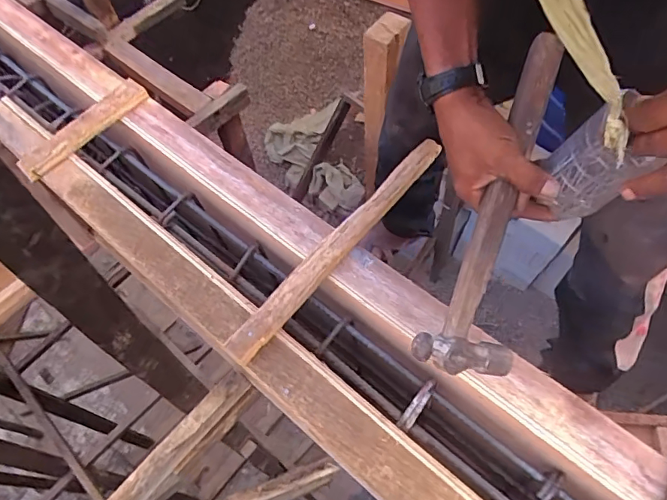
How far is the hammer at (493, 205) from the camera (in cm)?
44.2
